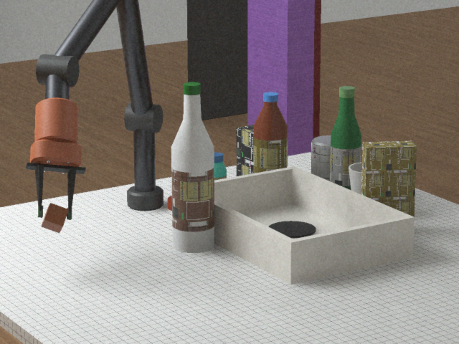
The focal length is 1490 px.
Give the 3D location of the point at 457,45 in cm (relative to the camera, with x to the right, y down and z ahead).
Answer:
(119.2, -66.0, 779.4)

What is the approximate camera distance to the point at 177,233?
267.4 centimetres

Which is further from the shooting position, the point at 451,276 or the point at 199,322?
the point at 451,276

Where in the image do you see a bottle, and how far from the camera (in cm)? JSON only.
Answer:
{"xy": [193, 179], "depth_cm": 263.2}

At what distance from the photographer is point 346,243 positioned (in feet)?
8.39

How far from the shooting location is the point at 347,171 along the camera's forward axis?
9.566 feet

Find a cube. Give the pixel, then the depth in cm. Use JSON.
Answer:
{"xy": [54, 218], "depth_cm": 251.7}

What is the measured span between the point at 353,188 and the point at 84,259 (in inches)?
21.63

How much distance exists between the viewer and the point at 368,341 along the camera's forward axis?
7.478ft

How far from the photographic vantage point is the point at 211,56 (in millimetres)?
6236

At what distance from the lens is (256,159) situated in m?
2.95

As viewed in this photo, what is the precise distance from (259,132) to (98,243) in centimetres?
41.4

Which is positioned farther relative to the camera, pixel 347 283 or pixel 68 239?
pixel 68 239

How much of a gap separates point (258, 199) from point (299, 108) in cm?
141.7

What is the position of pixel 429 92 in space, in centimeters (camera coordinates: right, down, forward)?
(90.8, -35.9, 676.7)

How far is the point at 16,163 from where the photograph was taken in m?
5.67

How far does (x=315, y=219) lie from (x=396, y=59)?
4706 millimetres

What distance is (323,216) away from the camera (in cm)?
285.1

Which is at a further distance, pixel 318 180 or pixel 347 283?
pixel 318 180
